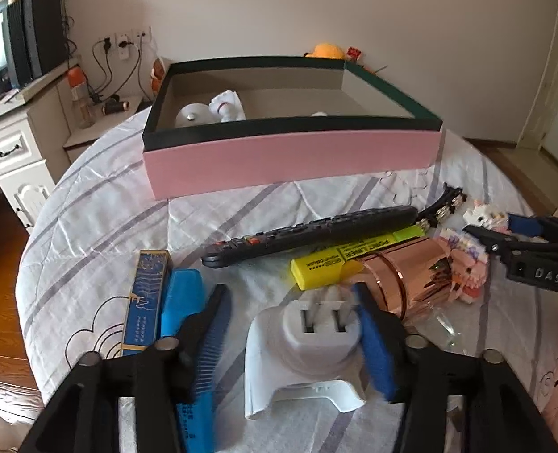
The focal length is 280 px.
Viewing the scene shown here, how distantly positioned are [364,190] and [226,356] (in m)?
0.175

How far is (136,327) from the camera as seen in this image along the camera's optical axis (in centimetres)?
12.4

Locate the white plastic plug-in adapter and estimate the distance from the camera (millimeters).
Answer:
[310,356], 90 millimeters

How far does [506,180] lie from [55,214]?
0.512 meters

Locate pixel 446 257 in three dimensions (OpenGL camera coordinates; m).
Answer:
(0.094, -0.018, -0.133)

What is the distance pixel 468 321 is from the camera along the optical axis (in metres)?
0.143

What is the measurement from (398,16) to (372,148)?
149.5 centimetres

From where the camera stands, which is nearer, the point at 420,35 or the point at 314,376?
the point at 314,376

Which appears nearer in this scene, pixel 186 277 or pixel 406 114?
pixel 186 277

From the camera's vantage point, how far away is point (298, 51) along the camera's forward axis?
1.167 meters

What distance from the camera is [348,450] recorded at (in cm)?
9.4

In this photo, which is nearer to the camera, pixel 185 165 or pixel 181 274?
pixel 181 274

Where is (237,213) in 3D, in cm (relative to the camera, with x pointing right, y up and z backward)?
(-3.1, 0.9, -20.3)

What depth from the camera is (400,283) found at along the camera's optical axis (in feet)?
0.403

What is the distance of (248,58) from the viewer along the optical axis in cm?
34.5

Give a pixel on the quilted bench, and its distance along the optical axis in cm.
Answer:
(115,203), 20.1 cm

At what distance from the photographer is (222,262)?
145 millimetres

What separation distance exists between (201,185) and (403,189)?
0.180m

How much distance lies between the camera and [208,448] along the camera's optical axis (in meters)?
0.090
